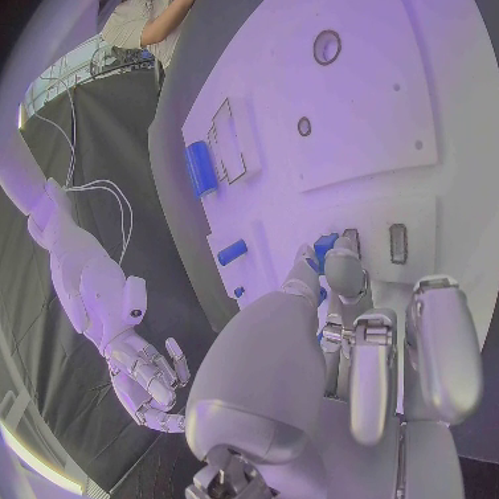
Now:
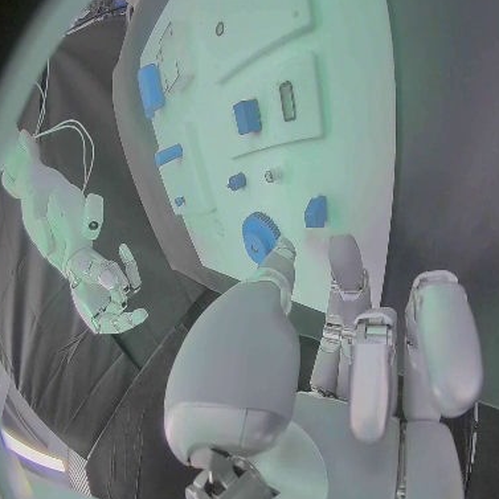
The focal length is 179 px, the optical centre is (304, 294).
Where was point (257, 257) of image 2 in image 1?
hidden
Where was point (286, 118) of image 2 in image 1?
[394, 260]
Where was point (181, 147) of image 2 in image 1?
[246, 245]
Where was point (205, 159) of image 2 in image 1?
[277, 263]
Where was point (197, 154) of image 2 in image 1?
[267, 256]
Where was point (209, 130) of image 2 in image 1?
[285, 238]
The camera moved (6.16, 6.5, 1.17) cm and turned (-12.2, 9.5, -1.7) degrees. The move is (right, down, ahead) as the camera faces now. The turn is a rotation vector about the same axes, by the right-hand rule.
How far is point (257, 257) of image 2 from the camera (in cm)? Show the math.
Same point in image 1: hidden, so can't triangulate
Depth by eye ≈ 21.6 cm
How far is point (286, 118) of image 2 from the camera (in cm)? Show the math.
Same point in image 1: (394, 260)
Lens distortion: too large to triangulate
Depth by eye ≈ 11.4 cm
